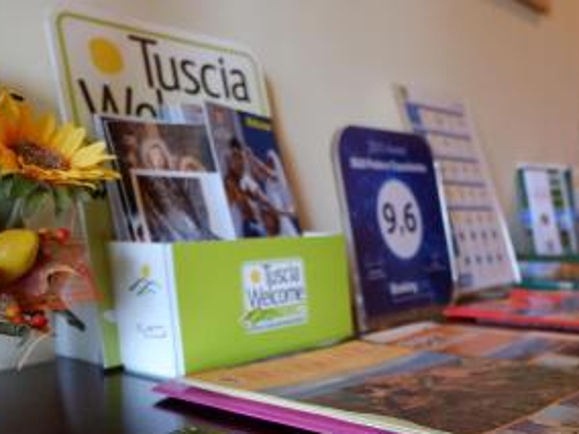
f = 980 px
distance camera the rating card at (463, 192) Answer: Its depth is about 104.7 centimeters.
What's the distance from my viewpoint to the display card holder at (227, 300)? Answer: Maybe 65.7 centimeters.
